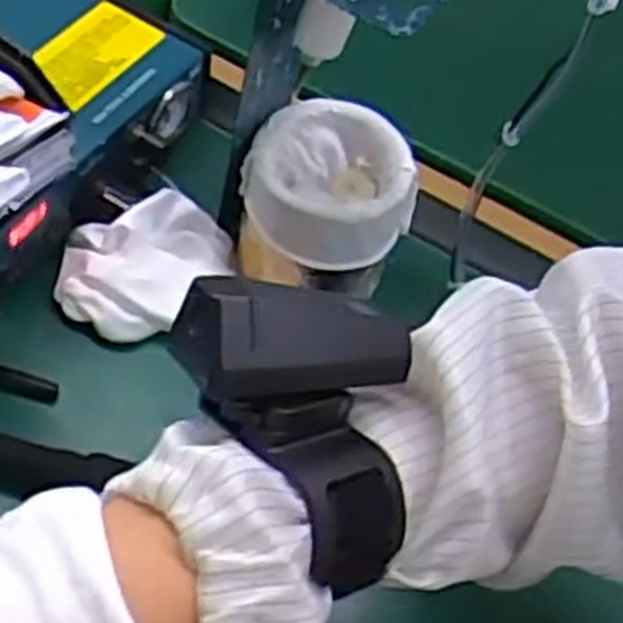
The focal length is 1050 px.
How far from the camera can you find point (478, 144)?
2.474 ft

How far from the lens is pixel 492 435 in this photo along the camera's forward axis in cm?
33.9

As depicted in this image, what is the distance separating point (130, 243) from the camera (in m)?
0.578

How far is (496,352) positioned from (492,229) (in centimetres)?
27.0

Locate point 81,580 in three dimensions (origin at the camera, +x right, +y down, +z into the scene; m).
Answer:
(-0.060, 0.070, 0.273)

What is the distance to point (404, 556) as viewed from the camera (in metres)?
0.319

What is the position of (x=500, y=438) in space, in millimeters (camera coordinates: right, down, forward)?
(59, 40, 339)

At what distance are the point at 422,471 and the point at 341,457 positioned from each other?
0.027 metres

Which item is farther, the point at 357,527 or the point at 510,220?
the point at 510,220

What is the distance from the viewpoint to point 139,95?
0.596m

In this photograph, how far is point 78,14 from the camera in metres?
0.648

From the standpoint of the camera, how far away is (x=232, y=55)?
0.649 metres

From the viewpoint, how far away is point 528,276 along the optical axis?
61.4 centimetres

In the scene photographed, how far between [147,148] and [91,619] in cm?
38.7

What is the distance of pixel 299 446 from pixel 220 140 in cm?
38.7

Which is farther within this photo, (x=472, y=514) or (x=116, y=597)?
(x=472, y=514)

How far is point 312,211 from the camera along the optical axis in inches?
20.79

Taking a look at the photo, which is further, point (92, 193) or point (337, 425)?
point (92, 193)

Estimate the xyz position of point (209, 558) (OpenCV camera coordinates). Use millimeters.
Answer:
(-27, 64, 276)

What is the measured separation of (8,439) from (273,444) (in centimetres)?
25.9

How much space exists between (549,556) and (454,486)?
5.4 centimetres

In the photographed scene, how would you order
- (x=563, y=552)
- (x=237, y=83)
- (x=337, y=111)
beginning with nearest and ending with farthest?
(x=563, y=552) < (x=337, y=111) < (x=237, y=83)

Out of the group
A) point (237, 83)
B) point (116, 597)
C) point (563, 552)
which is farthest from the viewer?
point (237, 83)
